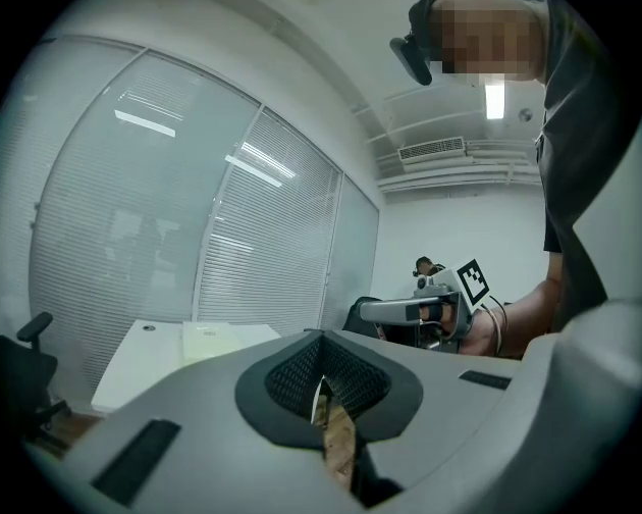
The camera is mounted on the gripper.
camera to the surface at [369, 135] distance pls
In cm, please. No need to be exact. 204 centimeters
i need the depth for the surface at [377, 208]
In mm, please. 2225 millimeters
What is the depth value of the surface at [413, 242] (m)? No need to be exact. 2.03 meters
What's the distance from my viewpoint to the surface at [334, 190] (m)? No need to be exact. 1.51 meters
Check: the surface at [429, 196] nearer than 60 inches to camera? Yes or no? no
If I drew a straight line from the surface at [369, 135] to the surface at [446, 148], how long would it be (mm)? 1222 millimeters
